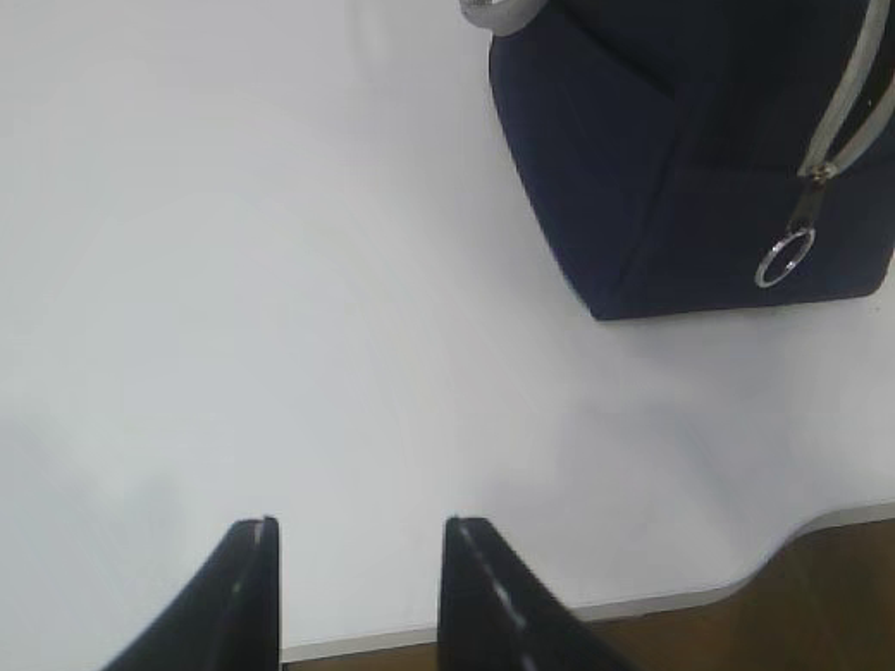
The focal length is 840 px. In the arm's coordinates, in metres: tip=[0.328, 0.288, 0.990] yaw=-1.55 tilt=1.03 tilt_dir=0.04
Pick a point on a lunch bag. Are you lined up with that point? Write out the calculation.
Lunch bag: at (689, 145)
Where the gripper would land if it went straight down: below the image
Gap right in the image ≈ 0.126 m
Gap up in the image ≈ 0.218 m
Image right, in the arm's axes = (cos(yaw), sin(yaw)) = (cos(-1.55), sin(-1.55)) = (0.021, -1.000)
Image up, in the arm's axes = (-sin(yaw), cos(yaw)) = (1.000, 0.021)
Move = gap right × image right + gap up × image up = 0.126 × (0.021, -1.000) + 0.218 × (1.000, 0.021) = (0.221, -0.121) m
Goal = tip + move = (0.328, 0.288) + (0.221, -0.121) = (0.549, 0.167) m
Distance to move = √(0.221² + (-0.121)²) = 0.252 m
Lined up (within 0.02 m)? 0.252 ≥ 0.02, so no
